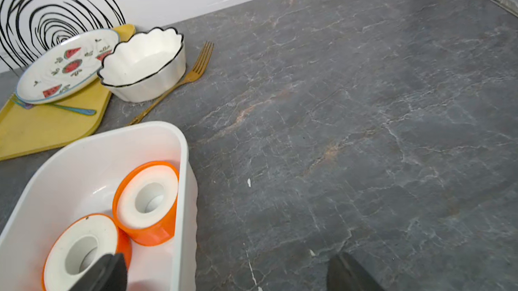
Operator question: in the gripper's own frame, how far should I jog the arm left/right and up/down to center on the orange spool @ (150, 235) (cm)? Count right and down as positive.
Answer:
[-6.7, 11.9]
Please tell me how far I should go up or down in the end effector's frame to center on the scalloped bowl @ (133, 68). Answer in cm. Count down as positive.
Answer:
7.6
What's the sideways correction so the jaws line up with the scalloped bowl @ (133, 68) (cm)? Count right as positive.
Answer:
-16.1
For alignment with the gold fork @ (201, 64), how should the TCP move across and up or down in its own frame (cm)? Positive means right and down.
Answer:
[-4.2, 5.9]
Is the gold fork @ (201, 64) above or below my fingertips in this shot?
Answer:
above
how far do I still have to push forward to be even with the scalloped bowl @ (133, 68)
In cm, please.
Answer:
39.8
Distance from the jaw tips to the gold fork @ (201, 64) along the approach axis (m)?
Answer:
0.364
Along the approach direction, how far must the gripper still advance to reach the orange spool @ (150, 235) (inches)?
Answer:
4.4
